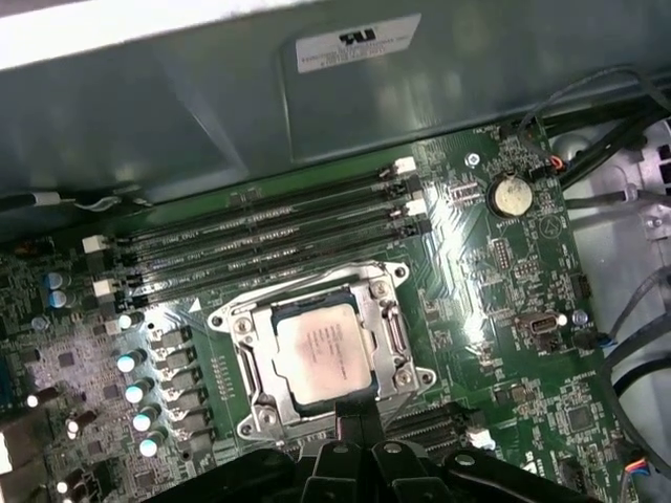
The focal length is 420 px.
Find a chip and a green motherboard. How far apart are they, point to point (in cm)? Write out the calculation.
Chip: pixel (322, 356), depth ≈ 20.1 cm
Green motherboard: pixel (469, 210), depth ≈ 21.5 cm
Gap in the image plane ≈ 10.5 cm
Depth gap = 21.5 - 20.1 = 1.4 cm
Distance = sqrt(gap in the image plane^2 + depth gap^2) = sqrt(10.5^2 + 1.4^2) = 10.6 cm
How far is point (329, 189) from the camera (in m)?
0.207
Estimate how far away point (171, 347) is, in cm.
20.1
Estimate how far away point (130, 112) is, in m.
0.108
